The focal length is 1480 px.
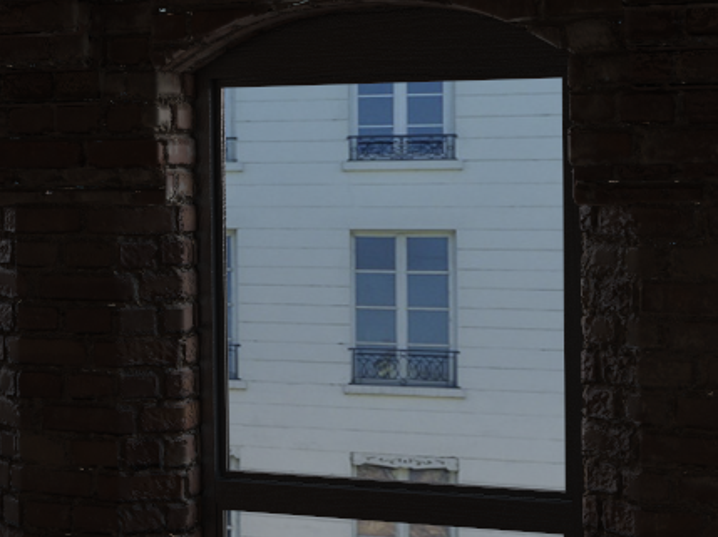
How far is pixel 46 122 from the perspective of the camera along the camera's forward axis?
3.42m

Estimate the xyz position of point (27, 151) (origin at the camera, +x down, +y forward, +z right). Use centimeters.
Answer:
(-27, 344, -77)

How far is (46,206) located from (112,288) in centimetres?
26

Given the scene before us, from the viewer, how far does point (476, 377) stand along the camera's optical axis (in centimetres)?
337

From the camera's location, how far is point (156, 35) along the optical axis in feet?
10.9

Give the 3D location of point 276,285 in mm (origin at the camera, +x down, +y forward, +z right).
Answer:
(39, 3512, -194)

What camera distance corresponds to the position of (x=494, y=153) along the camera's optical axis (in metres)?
3.31

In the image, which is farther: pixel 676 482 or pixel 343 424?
pixel 343 424

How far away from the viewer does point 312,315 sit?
3.49 meters

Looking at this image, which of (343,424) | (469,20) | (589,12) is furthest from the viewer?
(343,424)

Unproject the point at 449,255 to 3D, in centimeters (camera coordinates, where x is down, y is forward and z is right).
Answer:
(-3, 336, 21)

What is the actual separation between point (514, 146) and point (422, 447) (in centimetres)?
72

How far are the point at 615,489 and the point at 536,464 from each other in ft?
0.86

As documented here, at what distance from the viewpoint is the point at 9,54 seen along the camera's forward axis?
3335 millimetres

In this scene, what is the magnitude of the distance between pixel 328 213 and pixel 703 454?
3.35ft

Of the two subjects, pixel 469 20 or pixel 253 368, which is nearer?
pixel 469 20

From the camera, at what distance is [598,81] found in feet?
9.81

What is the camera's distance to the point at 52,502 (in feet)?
11.6

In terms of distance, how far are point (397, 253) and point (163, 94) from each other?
645 mm

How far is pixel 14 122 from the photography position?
136 inches

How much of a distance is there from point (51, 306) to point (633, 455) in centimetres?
139

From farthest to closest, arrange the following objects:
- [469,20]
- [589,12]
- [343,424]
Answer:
[343,424] > [469,20] > [589,12]
